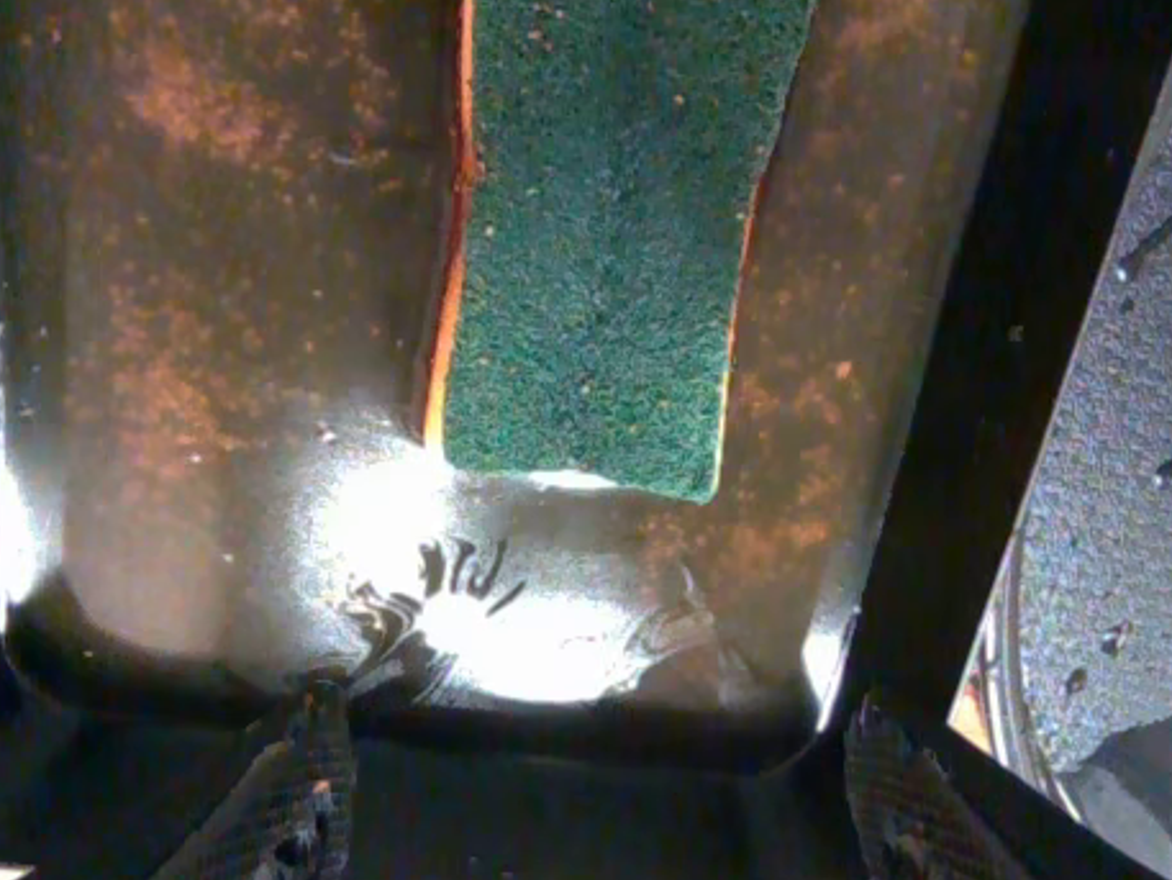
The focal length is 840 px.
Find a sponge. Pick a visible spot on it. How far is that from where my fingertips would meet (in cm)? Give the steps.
Where the fingertips would meet: at (594, 729), depth ~ 9.5 cm
Sponge: at (627, 65), depth ~ 12.0 cm
Forward = object depth - fingertip depth = 12.0 - 9.5 = 2.5 cm
Right of the fingertips ~ 0.4 cm
Down from the fingertips ~ -8.7 cm
Straight-line distance = sqrt(forward**2 + right**2 + down**2) = sqrt(2.5**2 + 0.4**2 + (-8.7)**2) = 9.1 cm
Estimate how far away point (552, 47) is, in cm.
11.8
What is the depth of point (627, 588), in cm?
17.6
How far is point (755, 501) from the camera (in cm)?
17.3
